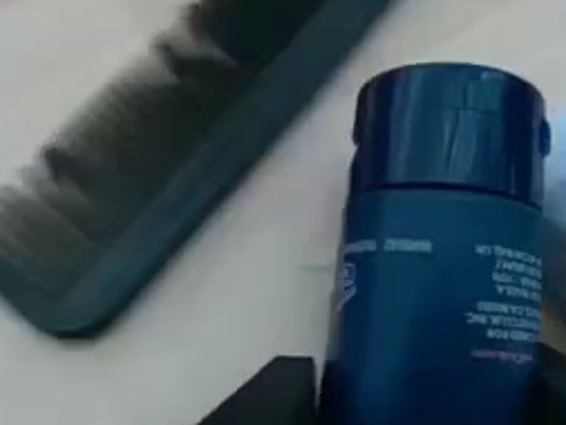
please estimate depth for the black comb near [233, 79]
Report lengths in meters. I'd say 0.130 meters.
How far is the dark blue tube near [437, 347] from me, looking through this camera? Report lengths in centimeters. Approximately 8.7 centimeters.
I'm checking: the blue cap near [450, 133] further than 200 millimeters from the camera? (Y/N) N
